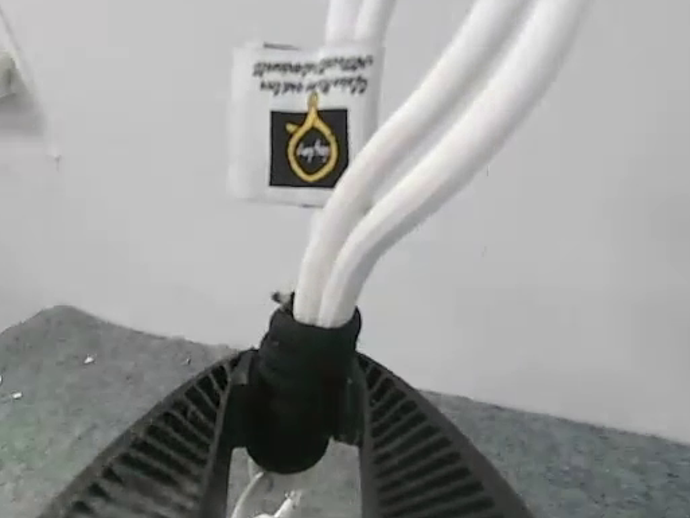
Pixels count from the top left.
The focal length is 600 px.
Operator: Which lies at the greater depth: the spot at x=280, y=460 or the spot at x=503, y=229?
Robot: The spot at x=503, y=229.
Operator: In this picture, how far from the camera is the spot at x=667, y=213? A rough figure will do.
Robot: 33 cm.
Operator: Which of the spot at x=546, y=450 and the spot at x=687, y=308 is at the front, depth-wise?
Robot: The spot at x=687, y=308.
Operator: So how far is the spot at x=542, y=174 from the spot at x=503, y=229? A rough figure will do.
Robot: 5 cm.
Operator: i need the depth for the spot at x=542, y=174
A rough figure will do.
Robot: 34 cm.
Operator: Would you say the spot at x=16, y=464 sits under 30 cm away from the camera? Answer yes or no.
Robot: No.
